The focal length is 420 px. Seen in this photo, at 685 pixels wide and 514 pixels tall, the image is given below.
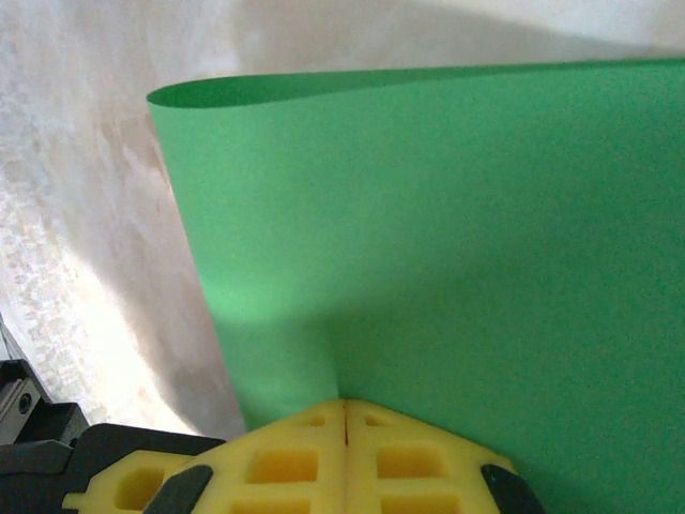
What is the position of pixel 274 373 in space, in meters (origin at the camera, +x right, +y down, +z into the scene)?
(-0.017, 0.028, 0.106)

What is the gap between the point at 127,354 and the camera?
0.200 meters

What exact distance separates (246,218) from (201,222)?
0.021 m

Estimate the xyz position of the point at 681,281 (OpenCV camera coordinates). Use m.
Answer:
(0.036, 0.002, 0.045)

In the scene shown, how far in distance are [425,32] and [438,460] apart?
2.56 inches

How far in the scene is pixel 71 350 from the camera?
291mm

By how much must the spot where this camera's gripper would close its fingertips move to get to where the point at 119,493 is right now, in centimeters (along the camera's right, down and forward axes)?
(-5.4, 2.0, 0.6)

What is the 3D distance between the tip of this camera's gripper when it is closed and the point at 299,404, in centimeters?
1.5

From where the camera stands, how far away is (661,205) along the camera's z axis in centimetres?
4.3

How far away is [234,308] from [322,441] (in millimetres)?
48

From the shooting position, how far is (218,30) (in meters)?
0.088

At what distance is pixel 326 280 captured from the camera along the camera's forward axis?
8.0 cm

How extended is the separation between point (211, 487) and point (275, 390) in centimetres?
4.9

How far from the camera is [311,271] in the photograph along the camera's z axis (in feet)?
0.271

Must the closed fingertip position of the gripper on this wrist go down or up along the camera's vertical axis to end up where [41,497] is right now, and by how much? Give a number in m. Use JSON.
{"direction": "down", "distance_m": 0.018}

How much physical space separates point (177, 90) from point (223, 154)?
20 millimetres

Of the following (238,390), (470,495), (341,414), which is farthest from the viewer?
(238,390)

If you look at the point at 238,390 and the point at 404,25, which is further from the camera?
the point at 238,390

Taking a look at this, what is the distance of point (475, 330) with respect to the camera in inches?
2.49

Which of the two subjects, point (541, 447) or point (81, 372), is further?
point (81, 372)

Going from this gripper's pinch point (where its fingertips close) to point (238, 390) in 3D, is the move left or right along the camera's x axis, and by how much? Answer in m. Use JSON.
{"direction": "left", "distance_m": 0.031}

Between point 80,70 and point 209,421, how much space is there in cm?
13.1

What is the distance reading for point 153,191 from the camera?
13.0 cm

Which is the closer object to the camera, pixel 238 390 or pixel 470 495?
pixel 470 495

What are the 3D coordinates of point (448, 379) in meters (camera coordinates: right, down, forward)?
(0.018, 0.020, 0.070)

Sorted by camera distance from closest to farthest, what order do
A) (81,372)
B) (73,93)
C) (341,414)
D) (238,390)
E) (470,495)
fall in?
(470,495) → (341,414) → (238,390) → (73,93) → (81,372)

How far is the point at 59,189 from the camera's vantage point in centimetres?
20.1
